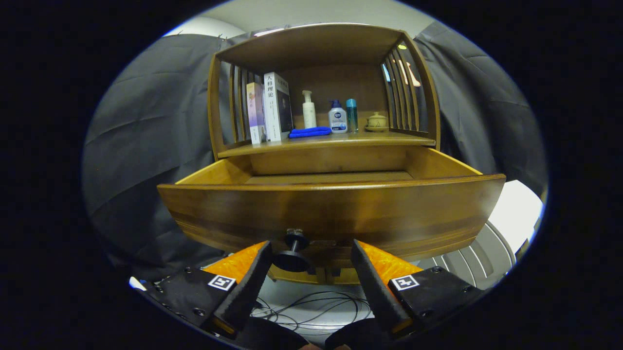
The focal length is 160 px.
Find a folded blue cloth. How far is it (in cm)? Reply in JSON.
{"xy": [310, 132], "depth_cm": 48.4}
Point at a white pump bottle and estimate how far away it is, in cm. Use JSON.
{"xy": [309, 110], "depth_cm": 51.1}
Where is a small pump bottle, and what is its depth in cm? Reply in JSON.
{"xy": [337, 118], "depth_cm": 50.4}
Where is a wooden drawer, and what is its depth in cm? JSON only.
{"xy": [331, 208], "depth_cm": 13.6}
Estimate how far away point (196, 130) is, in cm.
68.9
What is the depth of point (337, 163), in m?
0.45
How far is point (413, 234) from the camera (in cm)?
13.9
